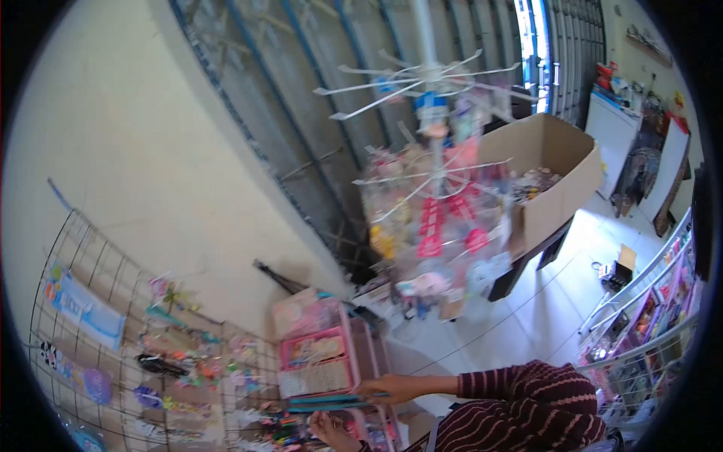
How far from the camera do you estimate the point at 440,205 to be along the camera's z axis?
1.584 ft

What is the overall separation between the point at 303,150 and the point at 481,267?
665 mm

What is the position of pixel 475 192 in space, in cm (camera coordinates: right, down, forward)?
(27.1, -6.4, 47.5)

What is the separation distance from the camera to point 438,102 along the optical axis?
11.17 inches

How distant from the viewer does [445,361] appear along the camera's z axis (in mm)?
1005

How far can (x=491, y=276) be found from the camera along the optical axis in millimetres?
436

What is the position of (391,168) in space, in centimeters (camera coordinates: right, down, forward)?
(9.2, -13.5, 58.5)

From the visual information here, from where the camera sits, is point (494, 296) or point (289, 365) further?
point (494, 296)

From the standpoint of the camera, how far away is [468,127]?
331 millimetres

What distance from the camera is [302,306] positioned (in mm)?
763

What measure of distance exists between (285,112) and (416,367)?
51.62 inches

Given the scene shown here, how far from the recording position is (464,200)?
0.468 m

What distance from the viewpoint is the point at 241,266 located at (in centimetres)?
83.9

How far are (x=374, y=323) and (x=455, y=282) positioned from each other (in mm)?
926

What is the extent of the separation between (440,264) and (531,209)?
1.053 ft

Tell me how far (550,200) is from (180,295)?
1.043m

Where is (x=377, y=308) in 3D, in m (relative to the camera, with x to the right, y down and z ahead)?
(0.117, 0.485, 1.224)

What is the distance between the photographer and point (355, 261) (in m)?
1.285

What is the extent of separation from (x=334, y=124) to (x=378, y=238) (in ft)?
1.560
